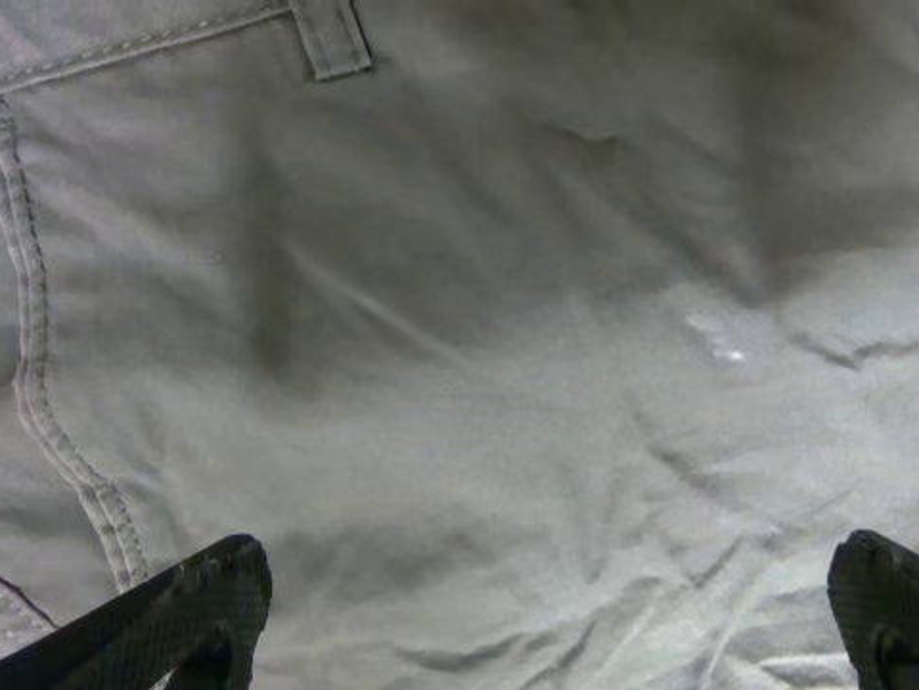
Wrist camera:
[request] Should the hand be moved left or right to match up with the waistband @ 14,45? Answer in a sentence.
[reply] With the gripper as reference, the waistband @ 14,45 sits to the left.
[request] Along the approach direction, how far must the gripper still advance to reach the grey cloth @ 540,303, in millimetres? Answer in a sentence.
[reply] Moving straight along its axis, the tool tip reaches the level of the grey cloth @ 540,303 after 64 millimetres.
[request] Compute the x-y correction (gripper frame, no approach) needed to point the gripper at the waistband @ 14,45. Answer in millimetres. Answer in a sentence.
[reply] Aligning the claw with the waistband @ 14,45 in gripper coordinates takes 100 millimetres left and 72 millimetres up.
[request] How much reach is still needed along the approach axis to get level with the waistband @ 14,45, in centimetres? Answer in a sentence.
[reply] Along where the gripper points, the separation between its tips and the waistband @ 14,45 is 5.7 centimetres.
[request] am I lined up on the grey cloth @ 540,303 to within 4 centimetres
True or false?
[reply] true
